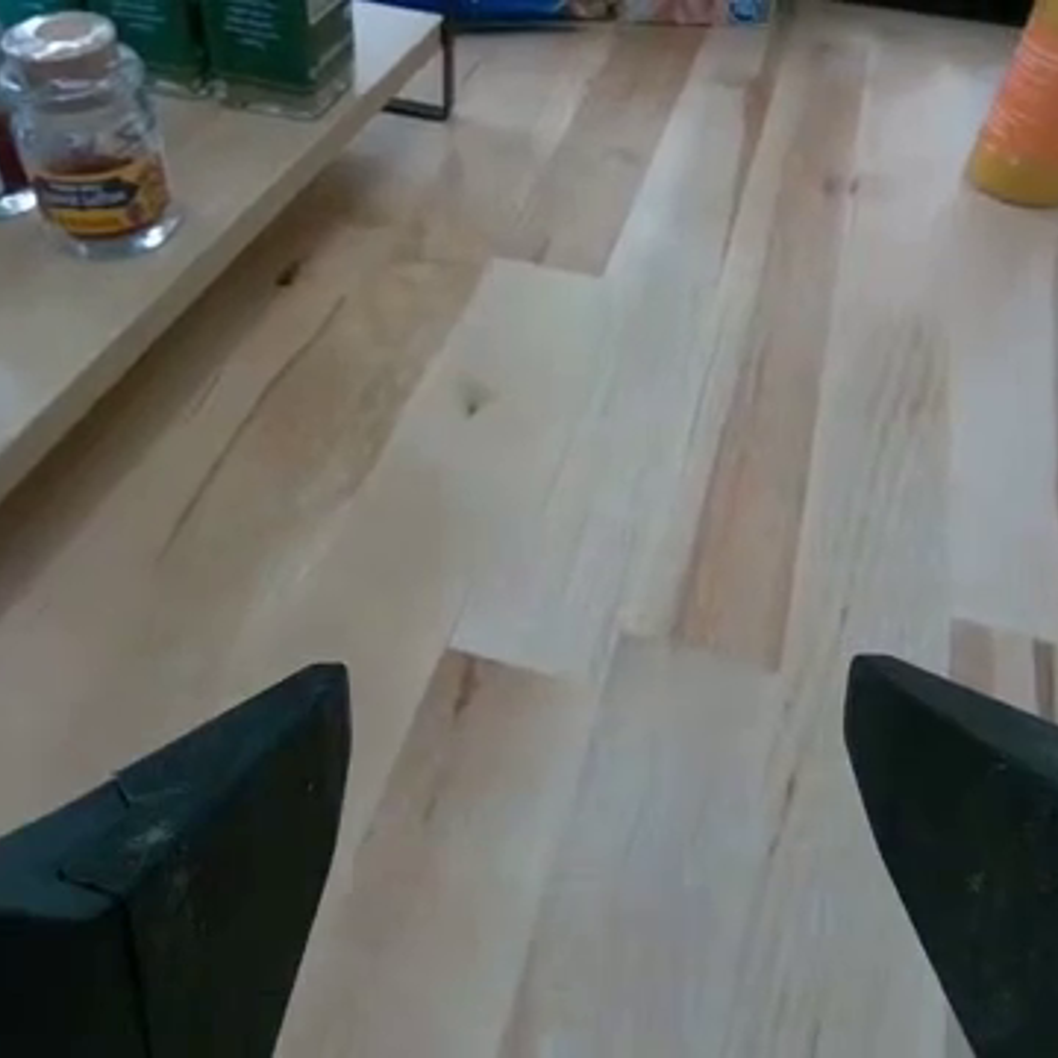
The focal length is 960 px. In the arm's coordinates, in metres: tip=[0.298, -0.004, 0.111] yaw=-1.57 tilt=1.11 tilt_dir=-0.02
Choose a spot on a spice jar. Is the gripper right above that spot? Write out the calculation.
Spice jar: at (86, 127)
Going straight down, the gripper lands at: (527, 1026)
Gap right in the picture ≈ -0.126 m
Gap up in the picture ≈ 0.203 m
Picture right, in the arm's axes = (cos(yaw), sin(yaw)) = (cos(-1.57), sin(-1.57)) = (0.001, -1.000)
Picture up, in the arm's axes = (-sin(yaw), cos(yaw)) = (1.000, 0.001)
Move = gap right · picture right + gap up · picture up = -0.126 · (0.001, -1.000) + 0.203 · (1.000, 0.001) = (0.203, 0.126) m
New position = tip + move = (0.298, -0.004) + (0.203, 0.126) = (0.501, 0.122) m
Distance to move = √(0.203² + 0.126²) = 0.239 m
Lined up (within 0.02 m)? 0.239 ≥ 0.02, so no
